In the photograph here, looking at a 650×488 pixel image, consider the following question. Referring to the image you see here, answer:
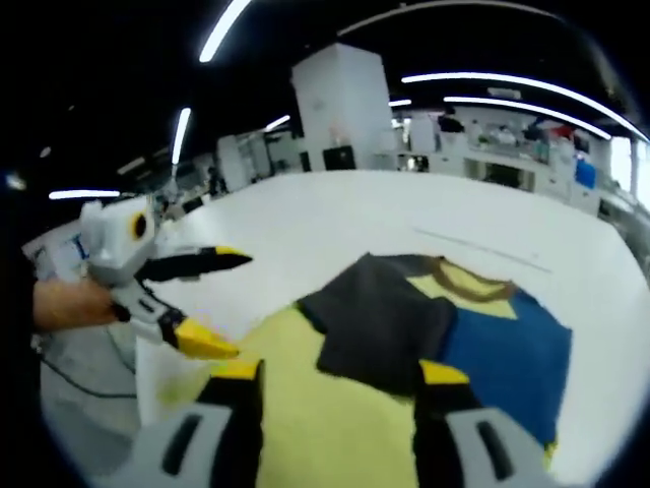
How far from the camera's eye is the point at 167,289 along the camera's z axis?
0.387 metres

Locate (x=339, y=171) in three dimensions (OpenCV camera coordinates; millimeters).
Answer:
(33, -603, 1313)

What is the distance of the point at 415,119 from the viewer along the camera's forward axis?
1.827 metres

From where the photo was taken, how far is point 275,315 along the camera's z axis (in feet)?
0.892

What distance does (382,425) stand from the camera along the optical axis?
0.133m

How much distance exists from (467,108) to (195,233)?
23.380 feet

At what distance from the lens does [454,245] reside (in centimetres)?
34.3

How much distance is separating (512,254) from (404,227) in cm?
23.5

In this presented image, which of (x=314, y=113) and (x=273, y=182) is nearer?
(x=273, y=182)

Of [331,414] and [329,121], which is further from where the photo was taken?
[329,121]

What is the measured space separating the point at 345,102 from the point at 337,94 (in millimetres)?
192

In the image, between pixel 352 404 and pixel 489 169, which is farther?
pixel 489 169

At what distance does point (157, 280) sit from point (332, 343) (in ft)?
0.713

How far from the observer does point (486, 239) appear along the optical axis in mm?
338

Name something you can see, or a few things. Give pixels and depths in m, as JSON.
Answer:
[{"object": "template", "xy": [306, 407], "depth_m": 0.159}, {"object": "garment", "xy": [406, 316], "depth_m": 0.224}]

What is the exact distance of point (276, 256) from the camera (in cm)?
41.9

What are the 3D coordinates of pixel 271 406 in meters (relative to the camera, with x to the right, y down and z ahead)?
(-0.059, 0.134, 0.161)

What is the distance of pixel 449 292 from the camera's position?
0.803 feet
